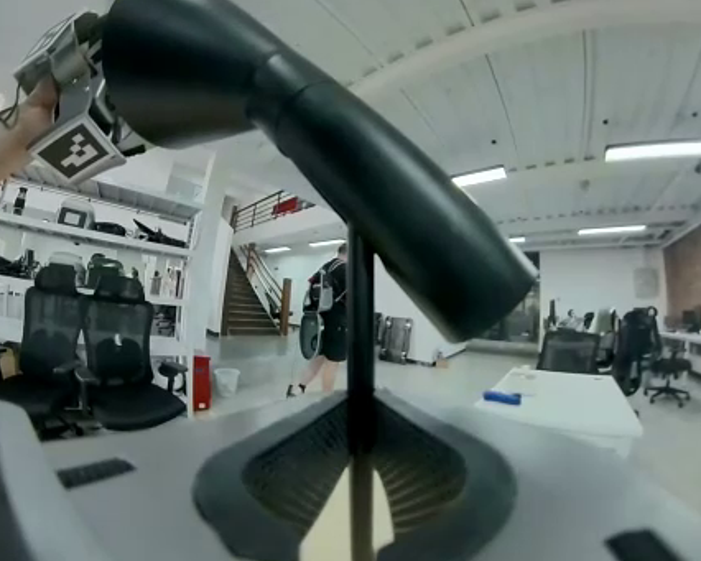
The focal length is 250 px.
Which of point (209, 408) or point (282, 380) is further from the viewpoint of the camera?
point (282, 380)

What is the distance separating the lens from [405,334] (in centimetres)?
449.2

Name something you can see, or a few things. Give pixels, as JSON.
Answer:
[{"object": "thin upright stem", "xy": [362, 384]}]

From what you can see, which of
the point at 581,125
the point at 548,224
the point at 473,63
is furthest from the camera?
the point at 548,224

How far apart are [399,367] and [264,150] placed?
382.4 cm

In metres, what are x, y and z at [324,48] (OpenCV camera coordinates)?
(-0.203, -1.619, 1.348)

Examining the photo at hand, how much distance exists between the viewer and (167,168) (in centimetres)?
602.1

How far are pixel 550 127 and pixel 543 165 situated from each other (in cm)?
72.3

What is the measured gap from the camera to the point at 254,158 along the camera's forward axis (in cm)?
270.6

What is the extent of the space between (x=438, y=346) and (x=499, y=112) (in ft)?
12.208

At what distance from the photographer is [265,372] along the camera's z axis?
3183 millimetres

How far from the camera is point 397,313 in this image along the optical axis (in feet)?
15.692

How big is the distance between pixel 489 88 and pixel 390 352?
4.305 meters

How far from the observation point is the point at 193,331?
2.202 metres

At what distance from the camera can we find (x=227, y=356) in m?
3.621

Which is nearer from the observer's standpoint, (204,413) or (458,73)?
(458,73)

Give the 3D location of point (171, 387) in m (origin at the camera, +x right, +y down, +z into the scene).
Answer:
(-1.132, 0.680, 1.343)

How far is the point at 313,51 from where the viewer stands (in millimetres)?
1378
